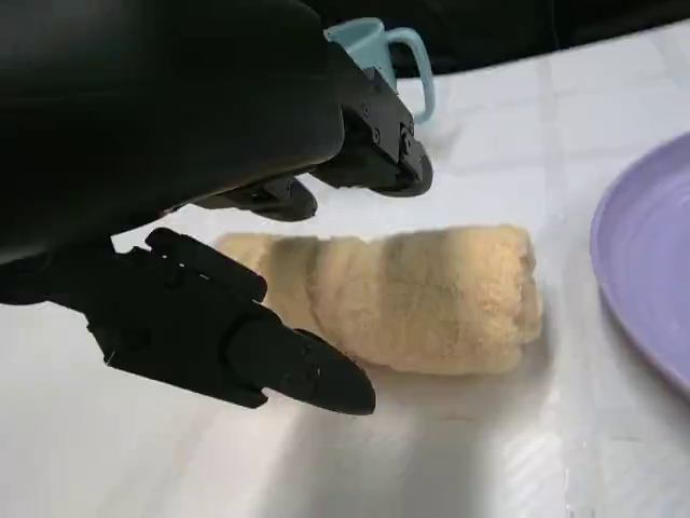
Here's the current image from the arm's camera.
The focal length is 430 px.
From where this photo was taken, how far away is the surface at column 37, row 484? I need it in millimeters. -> 236 millimeters
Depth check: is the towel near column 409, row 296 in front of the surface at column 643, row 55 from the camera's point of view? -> yes
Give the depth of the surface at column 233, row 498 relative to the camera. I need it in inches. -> 7.4 inches
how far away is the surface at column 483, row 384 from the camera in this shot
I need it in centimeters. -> 18.3 centimeters
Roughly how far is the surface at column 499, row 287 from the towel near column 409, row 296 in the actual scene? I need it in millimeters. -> 34 millimeters
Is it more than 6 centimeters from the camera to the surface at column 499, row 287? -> yes
